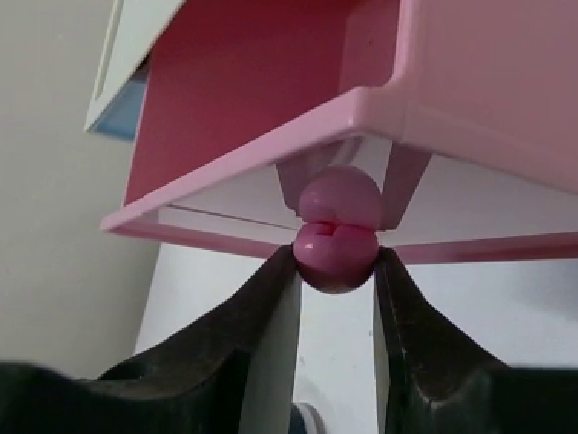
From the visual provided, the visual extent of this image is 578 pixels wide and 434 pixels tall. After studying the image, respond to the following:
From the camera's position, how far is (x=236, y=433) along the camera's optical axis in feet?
0.269

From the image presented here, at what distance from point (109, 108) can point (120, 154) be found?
1.983 feet

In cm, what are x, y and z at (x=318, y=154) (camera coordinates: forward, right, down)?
(7.8, 0.4, -0.8)

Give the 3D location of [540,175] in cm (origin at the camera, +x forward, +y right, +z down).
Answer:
(7.2, 3.2, -0.5)

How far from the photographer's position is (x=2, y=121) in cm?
75.7

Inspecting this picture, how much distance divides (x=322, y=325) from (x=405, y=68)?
1.054 ft

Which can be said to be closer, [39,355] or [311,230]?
[311,230]

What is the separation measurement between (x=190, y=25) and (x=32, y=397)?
18.0 cm

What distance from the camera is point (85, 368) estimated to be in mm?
833

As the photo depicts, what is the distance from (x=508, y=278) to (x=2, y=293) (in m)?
0.702

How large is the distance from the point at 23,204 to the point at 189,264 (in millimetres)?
261

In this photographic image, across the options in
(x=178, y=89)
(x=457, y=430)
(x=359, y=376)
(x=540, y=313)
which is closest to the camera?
(x=457, y=430)

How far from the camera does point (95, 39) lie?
779 millimetres

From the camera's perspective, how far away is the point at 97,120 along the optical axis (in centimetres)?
24.1

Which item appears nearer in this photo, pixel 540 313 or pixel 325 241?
pixel 325 241

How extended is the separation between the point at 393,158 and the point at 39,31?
2.567 feet

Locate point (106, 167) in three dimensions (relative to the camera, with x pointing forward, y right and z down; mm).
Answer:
(807, -233, -65)

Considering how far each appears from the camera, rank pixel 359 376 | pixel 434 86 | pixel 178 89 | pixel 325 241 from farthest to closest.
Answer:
1. pixel 359 376
2. pixel 178 89
3. pixel 325 241
4. pixel 434 86

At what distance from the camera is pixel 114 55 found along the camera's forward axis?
0.802 ft

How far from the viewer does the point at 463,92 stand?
0.222 feet

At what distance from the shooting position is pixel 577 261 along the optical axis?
0.699ft

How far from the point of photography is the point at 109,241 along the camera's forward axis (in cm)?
82.1

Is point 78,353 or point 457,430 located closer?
point 457,430
